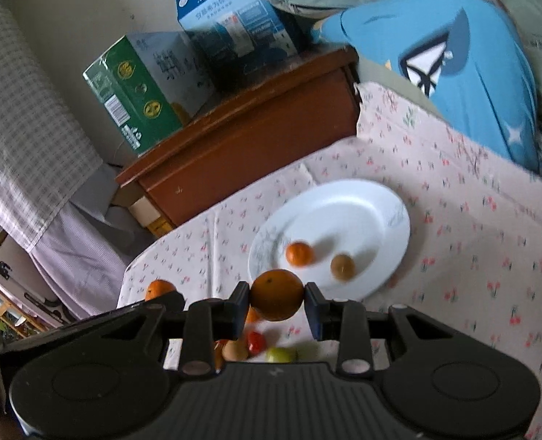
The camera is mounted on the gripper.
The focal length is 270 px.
> Compare the depth of the spot at (501, 218) and the plate at (352, 213); which is closer to the camera?
spot at (501, 218)
> quick q: the spot at (78, 307) farther from cam than the spot at (209, 113)? Return a boolean.
True
> Which object has the greater depth, the spot at (297, 261) or the spot at (173, 245)?
spot at (173, 245)
> Distance of the plate at (352, 213) relative to the spot at (68, 84) (cm)? Number only.
94.0
> Kindly provide the distance between the spot at (173, 245) and the spot at (501, 218). Answer in cm. Number only.
51.8
